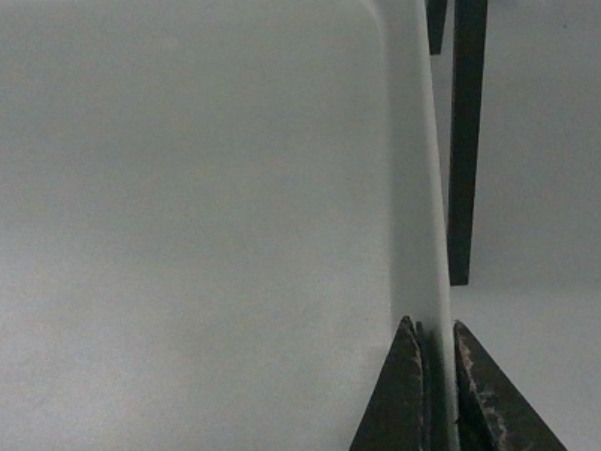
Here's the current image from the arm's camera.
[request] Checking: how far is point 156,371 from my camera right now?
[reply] 10.9 cm
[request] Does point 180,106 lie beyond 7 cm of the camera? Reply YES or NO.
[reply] YES
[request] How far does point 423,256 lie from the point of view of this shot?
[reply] 9.9 cm
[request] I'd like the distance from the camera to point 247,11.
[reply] 14.9 cm
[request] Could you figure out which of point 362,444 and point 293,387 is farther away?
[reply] Point 293,387
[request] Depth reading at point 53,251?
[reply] 12.3 cm
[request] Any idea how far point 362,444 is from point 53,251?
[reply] 7.8 cm
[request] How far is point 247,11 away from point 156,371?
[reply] 8.9 cm
